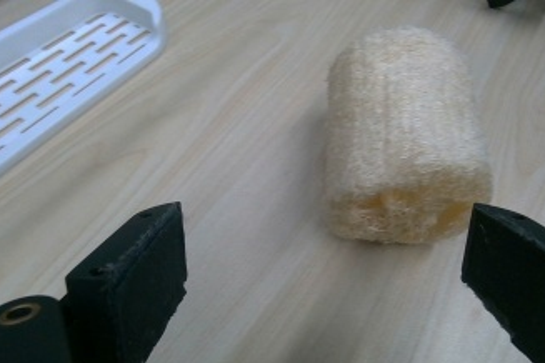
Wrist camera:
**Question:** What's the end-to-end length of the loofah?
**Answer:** 3.4 inches

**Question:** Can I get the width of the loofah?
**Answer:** 2.1 inches

